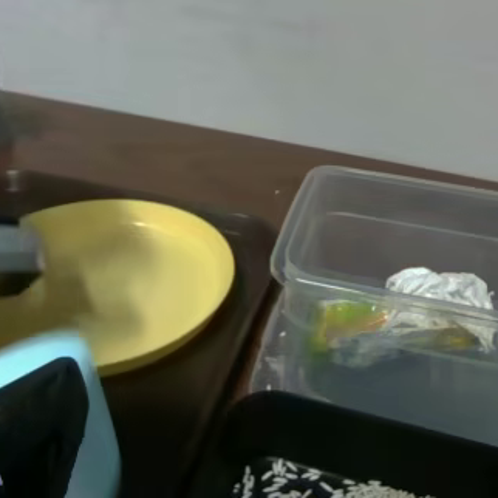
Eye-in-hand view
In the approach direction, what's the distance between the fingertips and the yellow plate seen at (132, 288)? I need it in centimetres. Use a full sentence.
The remaining forward travel before the fingers are even with the yellow plate seen at (132, 288) is 23.4 centimetres.
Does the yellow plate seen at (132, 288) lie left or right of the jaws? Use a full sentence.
Horizontally, the yellow plate seen at (132, 288) is offset from the gripper to the left.
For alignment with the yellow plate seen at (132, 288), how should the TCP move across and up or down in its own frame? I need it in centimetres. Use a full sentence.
The in-plane displacement from the gripper axis to the yellow plate seen at (132, 288) amounts to 13.8 centimetres to the left and 12.5 centimetres down.
